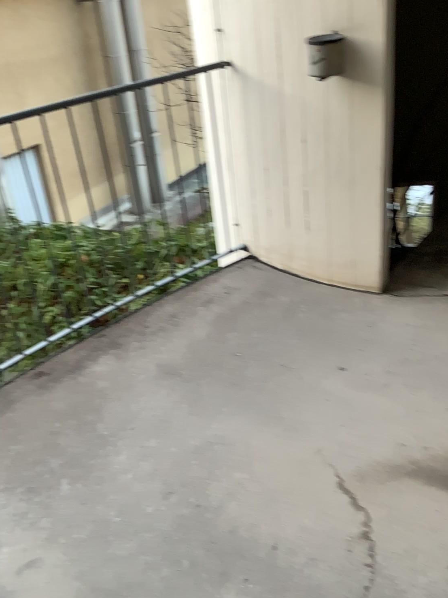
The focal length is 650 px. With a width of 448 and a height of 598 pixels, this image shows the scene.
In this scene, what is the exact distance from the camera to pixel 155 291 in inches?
129

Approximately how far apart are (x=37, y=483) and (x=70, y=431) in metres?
0.27

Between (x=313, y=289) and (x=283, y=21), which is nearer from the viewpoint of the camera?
(x=283, y=21)

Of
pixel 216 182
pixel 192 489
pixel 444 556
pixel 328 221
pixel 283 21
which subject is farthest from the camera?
pixel 216 182

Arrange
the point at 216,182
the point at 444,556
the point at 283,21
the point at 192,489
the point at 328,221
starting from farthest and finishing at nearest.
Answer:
the point at 216,182 → the point at 328,221 → the point at 283,21 → the point at 192,489 → the point at 444,556

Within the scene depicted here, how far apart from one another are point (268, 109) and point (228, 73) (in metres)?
0.31

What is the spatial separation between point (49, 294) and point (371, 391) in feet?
4.77

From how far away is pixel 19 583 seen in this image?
1.78 m

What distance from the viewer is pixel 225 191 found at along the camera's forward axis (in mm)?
3504

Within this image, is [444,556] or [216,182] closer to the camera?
[444,556]

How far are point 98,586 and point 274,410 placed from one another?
891mm

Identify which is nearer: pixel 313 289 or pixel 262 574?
pixel 262 574

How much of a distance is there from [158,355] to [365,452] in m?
1.01

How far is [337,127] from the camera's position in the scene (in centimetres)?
284

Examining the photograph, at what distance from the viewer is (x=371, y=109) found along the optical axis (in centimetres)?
272

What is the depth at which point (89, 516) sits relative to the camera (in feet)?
6.50

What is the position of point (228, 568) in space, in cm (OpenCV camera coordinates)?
(1, 74, 177)

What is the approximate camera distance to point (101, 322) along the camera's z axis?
307 centimetres

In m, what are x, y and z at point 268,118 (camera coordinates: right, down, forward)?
(0.21, -0.85, 3.05)

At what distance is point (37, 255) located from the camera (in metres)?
2.84

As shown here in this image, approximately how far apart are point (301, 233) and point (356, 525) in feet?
5.45

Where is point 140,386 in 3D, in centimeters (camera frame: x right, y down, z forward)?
(-33, 35, 258)

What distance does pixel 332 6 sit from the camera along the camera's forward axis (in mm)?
2614
